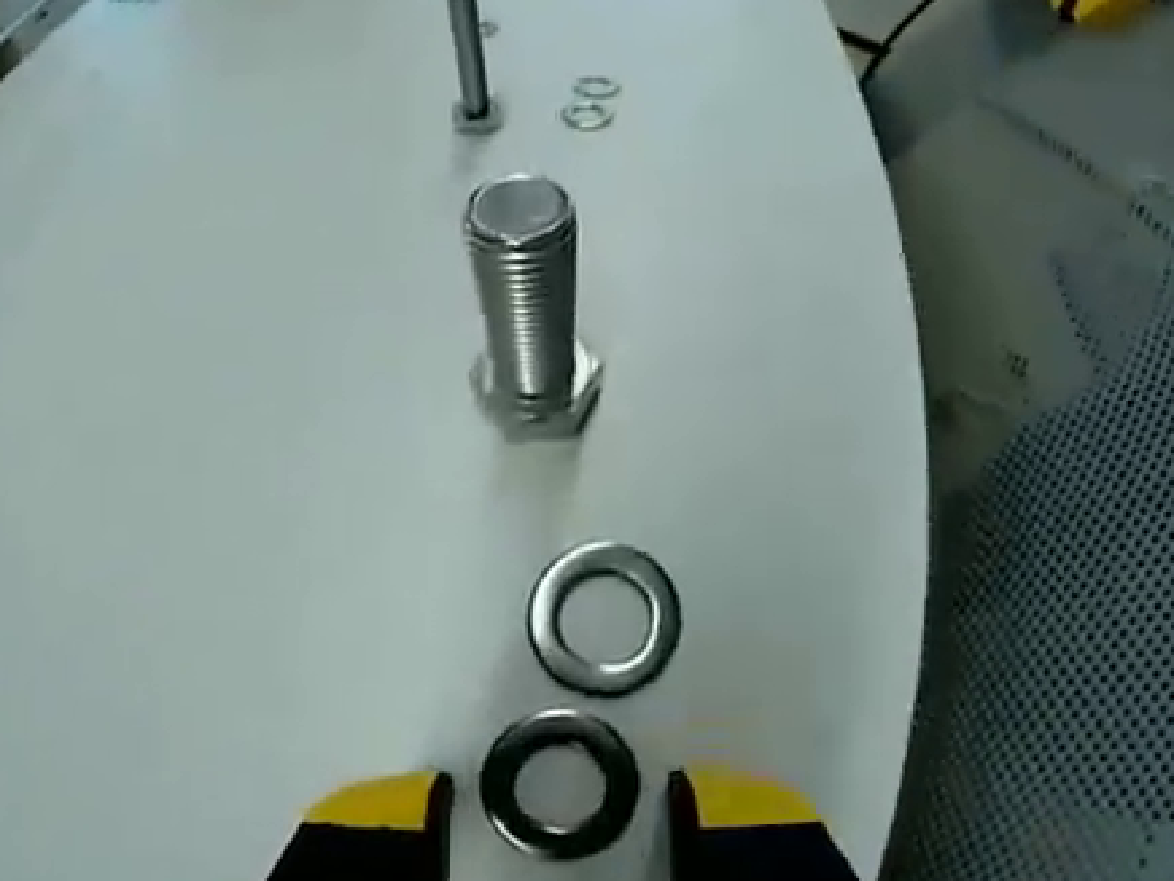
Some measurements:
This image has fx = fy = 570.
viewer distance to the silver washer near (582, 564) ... 5 inches
